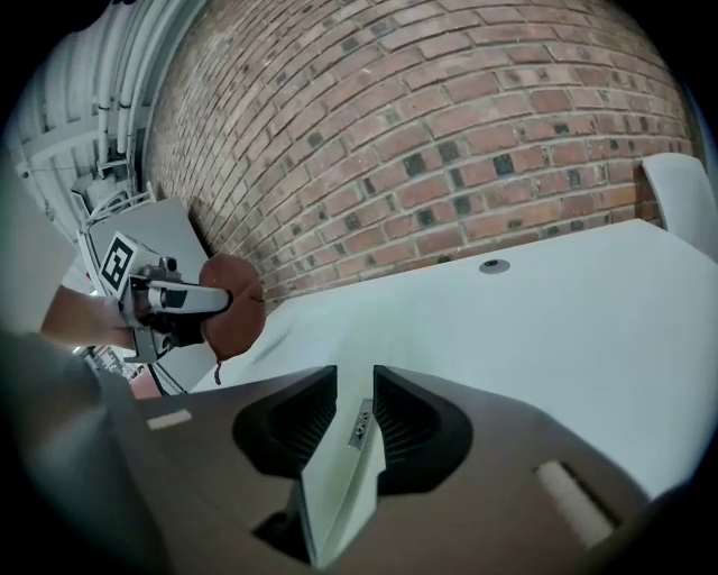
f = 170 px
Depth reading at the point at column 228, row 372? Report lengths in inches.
15.0 in

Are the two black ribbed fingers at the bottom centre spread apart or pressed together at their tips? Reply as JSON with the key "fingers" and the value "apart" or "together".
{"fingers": "apart"}

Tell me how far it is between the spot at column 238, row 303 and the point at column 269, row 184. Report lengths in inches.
18.1 in

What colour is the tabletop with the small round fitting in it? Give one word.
white

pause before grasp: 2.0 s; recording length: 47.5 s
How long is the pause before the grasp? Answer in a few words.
2.0 s

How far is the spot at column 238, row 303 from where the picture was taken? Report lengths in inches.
6.8 in

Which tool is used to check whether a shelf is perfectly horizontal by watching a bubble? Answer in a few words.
a spirit level

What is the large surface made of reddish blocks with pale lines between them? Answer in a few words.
a brick wall

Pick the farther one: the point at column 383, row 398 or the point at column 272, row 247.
the point at column 272, row 247

